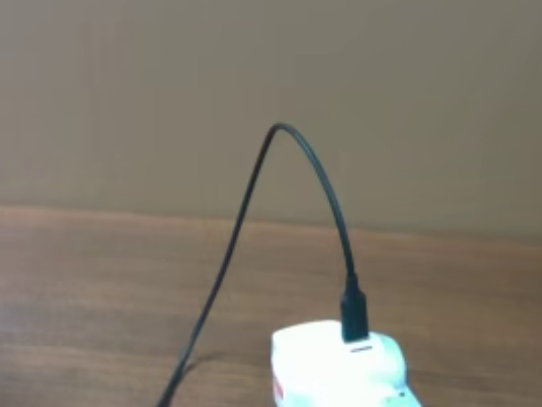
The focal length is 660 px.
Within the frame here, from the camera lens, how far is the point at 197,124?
0.654 m

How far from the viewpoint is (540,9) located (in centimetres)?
53.7

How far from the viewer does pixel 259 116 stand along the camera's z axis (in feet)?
2.085

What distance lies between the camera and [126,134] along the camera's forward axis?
67.5 centimetres

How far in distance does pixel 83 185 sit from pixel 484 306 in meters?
0.424

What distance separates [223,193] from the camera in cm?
67.4

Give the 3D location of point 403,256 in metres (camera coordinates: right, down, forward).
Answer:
(0.120, 0.047, 0.581)

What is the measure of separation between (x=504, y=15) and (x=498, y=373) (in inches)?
12.17

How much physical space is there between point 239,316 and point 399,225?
21.8 centimetres

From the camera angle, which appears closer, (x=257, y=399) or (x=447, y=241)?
(x=257, y=399)

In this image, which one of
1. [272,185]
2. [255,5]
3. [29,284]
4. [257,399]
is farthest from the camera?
[272,185]

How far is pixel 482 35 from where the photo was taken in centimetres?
55.7

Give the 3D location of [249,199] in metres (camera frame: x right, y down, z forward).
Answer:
(-0.018, -0.003, 0.670)

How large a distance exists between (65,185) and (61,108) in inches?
3.14

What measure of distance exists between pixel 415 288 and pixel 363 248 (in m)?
0.090

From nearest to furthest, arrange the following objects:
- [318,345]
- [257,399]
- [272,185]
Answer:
[318,345]
[257,399]
[272,185]

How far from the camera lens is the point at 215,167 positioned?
66.5cm

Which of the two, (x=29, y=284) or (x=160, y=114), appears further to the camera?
(x=160, y=114)

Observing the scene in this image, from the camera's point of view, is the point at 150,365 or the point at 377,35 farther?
the point at 377,35

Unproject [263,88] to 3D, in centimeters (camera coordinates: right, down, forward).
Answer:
(-0.3, -10.5, 62.3)

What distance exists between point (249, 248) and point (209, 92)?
0.494 feet

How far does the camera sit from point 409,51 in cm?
57.8

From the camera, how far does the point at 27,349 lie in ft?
1.545
